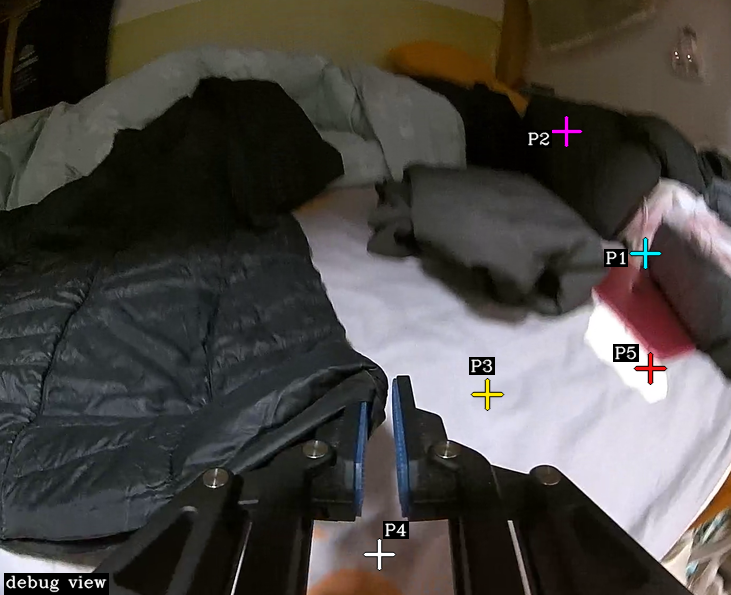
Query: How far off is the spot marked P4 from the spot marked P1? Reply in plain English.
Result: Straight-line distance, the spot marked P1 to the spot marked P4: 570 millimeters.
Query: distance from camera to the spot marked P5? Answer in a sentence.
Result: In camera coordinates, the spot marked P5 has a depth of 221 millimeters.
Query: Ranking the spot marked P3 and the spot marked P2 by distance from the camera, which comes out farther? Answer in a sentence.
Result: Looking at the spot marked P3 and the spot marked P2, the one further back is the spot marked P2.
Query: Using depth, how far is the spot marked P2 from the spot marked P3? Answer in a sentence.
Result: A straight line from the spot marked P2 to the spot marked P3 would be 602 millimeters long.
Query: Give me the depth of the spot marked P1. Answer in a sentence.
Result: The spot marked P1 is at a depth of 393 millimeters.
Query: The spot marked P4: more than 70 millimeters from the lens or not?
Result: Yes.
